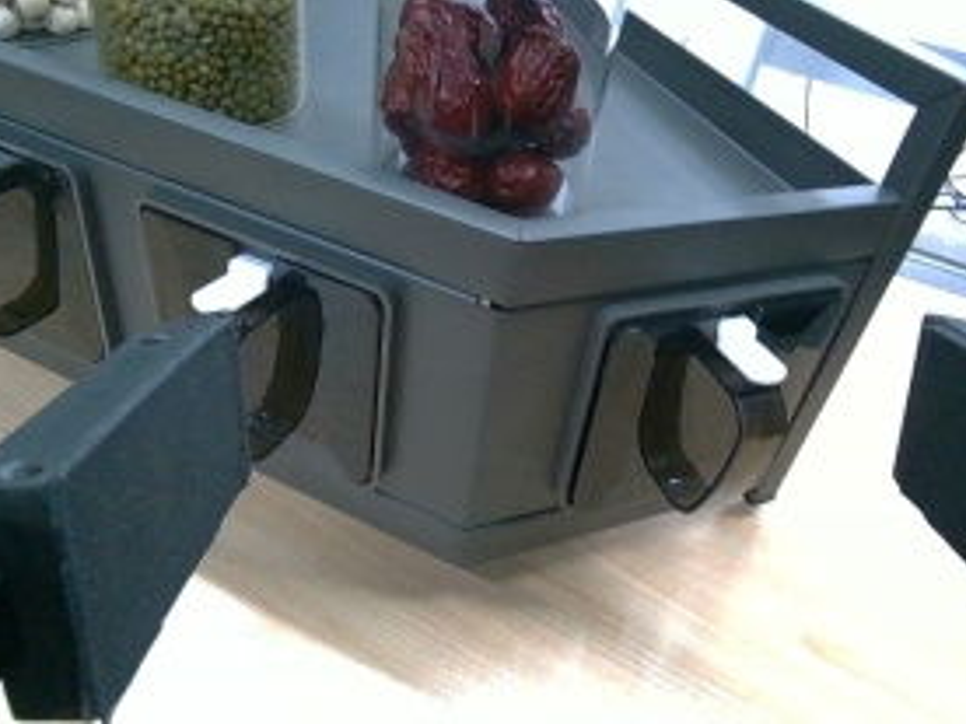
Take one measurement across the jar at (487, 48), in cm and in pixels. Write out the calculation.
Physical size ≈ 5.9 cm
Endpoints: (380, 46), (611, 51)
Apparent size = √((611 - 380)² + (51 - 46)²) = 231 px
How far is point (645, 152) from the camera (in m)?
0.269
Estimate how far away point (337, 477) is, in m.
0.251
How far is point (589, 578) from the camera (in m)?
0.281
